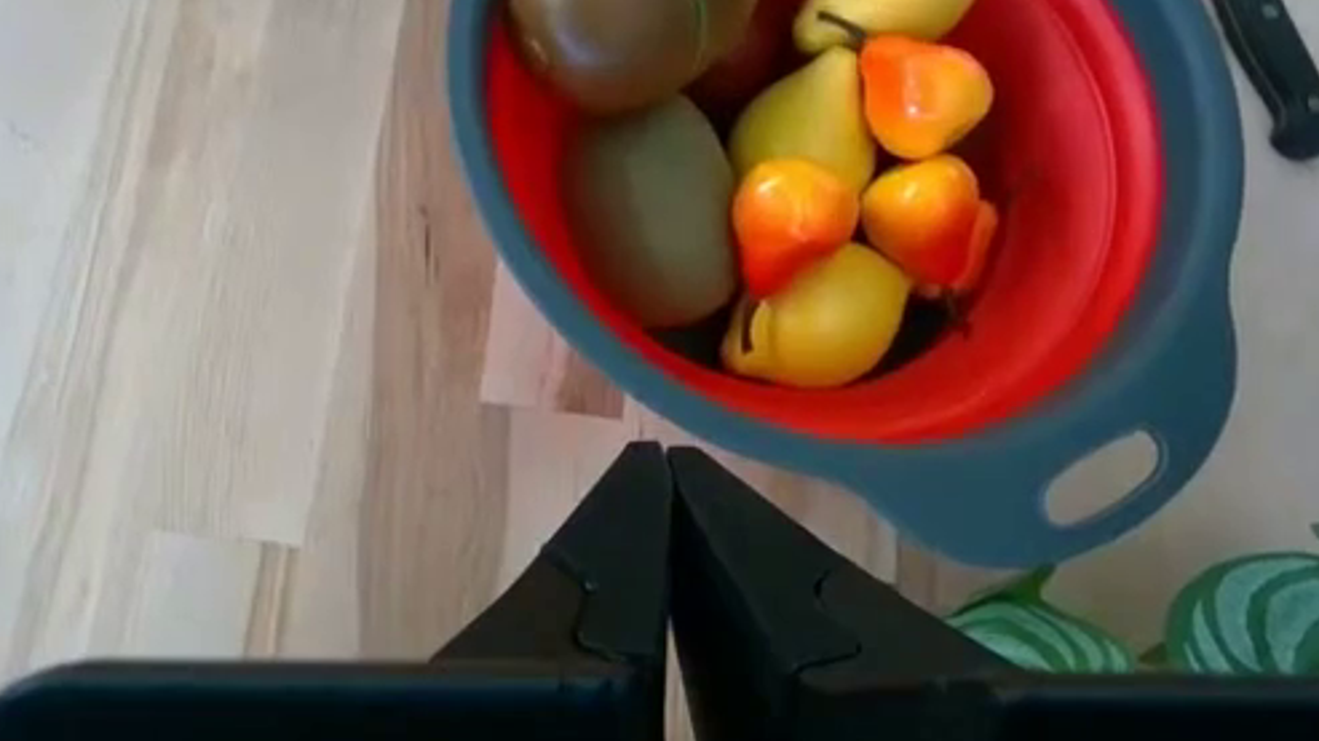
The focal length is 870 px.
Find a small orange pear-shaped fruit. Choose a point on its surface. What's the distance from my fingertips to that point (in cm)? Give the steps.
Where the fingertips would meet: pixel (664, 502), depth ≈ 11.0 cm
Small orange pear-shaped fruit: pixel (927, 78), depth ≈ 22.8 cm
Ahead = object depth - fingertip depth = 22.8 - 11.0 = 11.8 cm
Right of the fingertips ≈ 8.0 cm
Down from the fingertips ≈ -9.1 cm
Straight-line distance = sqrt(ahead^2 + right^2 + down^2) = sqrt(11.8^2 + 8.0^2 + (-9.1)^2) = 16.9 cm
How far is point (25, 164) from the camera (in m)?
0.268
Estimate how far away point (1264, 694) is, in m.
0.035
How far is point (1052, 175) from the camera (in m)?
0.254
